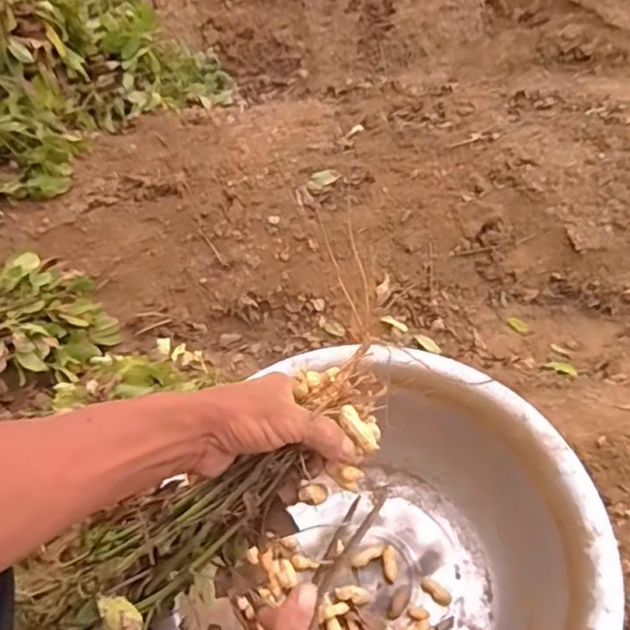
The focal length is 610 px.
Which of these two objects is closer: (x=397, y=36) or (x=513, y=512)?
(x=513, y=512)

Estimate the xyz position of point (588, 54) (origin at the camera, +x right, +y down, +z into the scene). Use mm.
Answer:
(750, -706, 1740)

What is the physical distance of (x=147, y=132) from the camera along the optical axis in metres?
1.243

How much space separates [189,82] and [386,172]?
658 mm

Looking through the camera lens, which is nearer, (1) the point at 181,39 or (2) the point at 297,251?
(2) the point at 297,251

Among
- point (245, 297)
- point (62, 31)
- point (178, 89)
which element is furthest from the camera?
point (178, 89)

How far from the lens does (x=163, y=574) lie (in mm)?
453

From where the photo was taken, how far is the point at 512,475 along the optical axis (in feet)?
2.500

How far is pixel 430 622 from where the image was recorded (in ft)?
2.223

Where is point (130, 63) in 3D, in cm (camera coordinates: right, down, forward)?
(-38.0, -51.5, 133.1)

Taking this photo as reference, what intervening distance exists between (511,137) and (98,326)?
2.943 ft

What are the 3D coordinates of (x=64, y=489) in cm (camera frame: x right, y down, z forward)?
(-14.7, 10.3, 35.6)

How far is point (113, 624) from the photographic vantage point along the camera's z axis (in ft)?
1.285

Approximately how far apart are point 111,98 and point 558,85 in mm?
1164

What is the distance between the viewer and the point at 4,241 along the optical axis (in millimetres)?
1080

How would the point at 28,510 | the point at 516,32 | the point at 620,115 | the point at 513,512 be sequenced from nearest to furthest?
the point at 28,510 → the point at 513,512 → the point at 620,115 → the point at 516,32

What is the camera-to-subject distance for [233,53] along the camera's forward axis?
1664 millimetres

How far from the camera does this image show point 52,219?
110.9cm

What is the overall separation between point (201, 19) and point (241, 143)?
2.085 feet

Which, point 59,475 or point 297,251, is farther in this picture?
point 297,251

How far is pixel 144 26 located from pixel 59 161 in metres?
0.441

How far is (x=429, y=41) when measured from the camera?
1.721 meters

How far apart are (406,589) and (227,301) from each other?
1.934 ft
